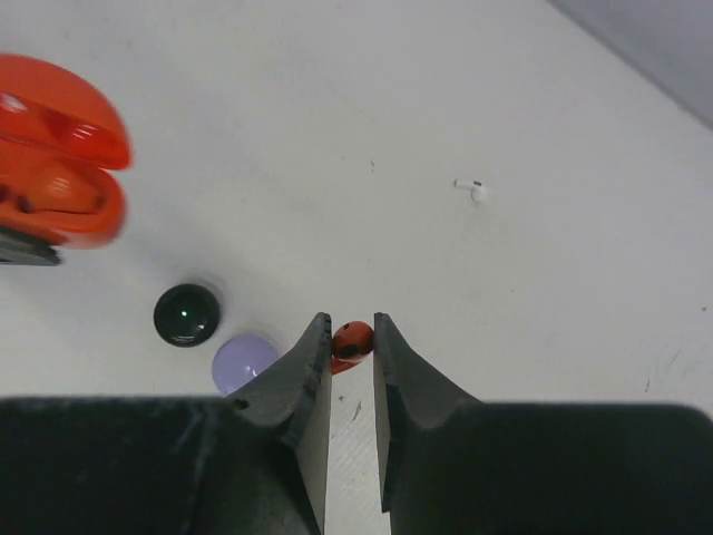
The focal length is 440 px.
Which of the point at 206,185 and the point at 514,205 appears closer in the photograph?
the point at 206,185

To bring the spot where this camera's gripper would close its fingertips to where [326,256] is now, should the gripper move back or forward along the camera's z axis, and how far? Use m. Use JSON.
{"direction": "forward", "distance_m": 0.223}

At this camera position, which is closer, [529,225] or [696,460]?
[696,460]

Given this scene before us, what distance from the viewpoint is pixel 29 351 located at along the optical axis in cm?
32.3

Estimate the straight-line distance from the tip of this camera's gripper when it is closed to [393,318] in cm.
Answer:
22.2

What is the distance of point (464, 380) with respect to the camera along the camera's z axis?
36.4 cm

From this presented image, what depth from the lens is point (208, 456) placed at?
3.2 cm

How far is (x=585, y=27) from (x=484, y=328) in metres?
0.381

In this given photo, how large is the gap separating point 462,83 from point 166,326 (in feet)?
1.170

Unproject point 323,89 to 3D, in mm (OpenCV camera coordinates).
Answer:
(-33, -172, 410)

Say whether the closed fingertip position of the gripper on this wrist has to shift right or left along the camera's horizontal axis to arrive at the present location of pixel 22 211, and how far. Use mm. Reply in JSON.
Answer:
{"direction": "left", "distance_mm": 87}

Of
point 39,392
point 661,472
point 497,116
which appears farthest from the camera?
point 497,116

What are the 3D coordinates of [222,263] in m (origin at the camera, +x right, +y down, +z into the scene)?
(-0.113, -0.006, 0.359)

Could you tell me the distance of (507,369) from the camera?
372mm

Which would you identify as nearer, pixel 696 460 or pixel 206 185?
pixel 696 460

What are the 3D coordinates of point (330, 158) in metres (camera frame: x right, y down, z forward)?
(-0.025, -0.102, 0.394)

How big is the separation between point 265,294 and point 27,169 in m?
0.250

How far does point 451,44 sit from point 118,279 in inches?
15.27

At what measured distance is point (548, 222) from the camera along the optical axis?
0.411 meters

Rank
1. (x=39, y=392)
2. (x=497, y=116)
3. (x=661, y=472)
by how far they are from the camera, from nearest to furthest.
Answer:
(x=661, y=472) → (x=39, y=392) → (x=497, y=116)

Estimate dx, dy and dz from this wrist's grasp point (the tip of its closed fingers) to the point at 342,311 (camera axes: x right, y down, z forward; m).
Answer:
(-0.012, 0.017, 0.214)

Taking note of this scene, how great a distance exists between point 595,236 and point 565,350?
0.117 m

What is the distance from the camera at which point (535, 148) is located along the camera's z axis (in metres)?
0.428

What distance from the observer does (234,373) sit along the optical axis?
326mm

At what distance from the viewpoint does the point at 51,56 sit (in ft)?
1.245

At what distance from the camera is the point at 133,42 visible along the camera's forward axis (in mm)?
394

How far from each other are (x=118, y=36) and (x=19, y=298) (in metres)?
0.248
